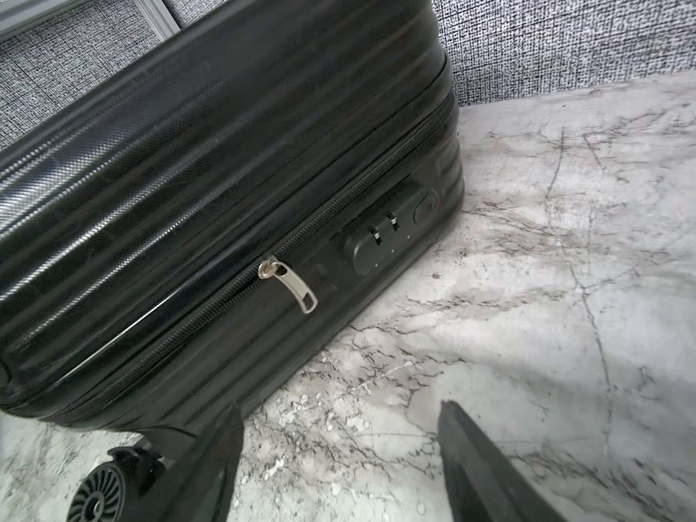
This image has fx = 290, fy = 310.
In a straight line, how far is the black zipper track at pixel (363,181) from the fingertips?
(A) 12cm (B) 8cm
A
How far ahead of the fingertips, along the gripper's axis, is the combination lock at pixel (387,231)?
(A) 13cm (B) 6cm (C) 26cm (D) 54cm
A
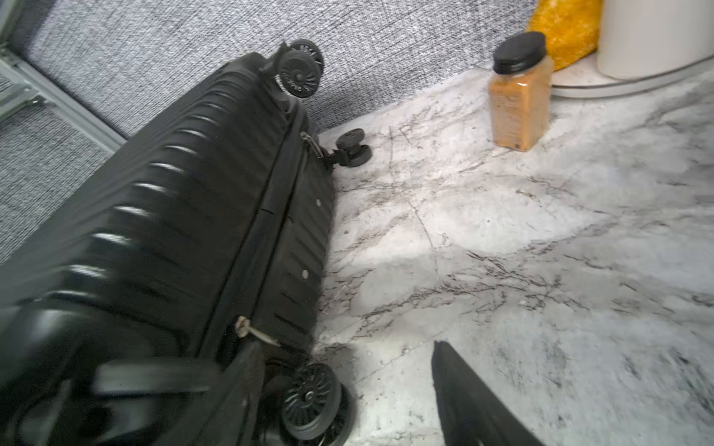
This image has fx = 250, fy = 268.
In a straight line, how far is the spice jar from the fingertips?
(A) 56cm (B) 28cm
B
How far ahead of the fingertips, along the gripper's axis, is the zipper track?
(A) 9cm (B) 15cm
B
